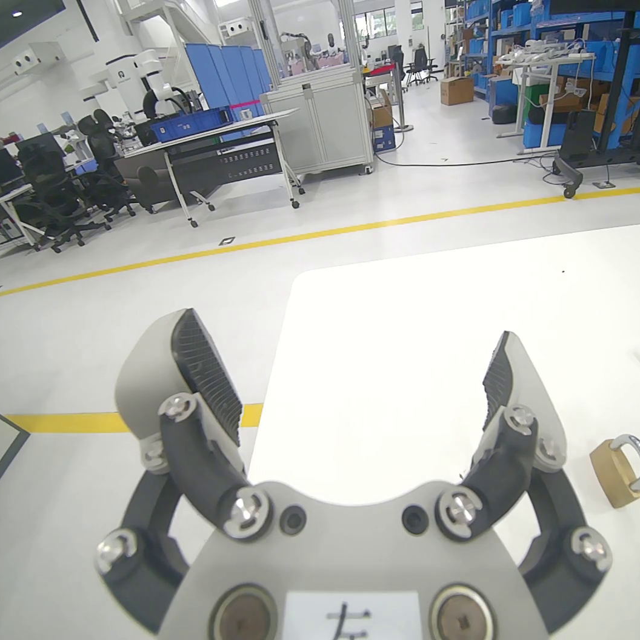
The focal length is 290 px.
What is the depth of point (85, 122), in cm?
305.5
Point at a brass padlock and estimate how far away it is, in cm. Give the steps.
Pixel: (616, 476)
Edge pixels: (611, 441), (639, 497)
Size in the image = √((639 - 611)² + (497 - 441)²) = 63 px
Physical size ≈ 4.2 cm
Depth = focal length × physical size / size in the image = 290 × 4.2 / 63 = 19.3 cm
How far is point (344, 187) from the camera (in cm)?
286.9
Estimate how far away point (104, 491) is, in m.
1.051
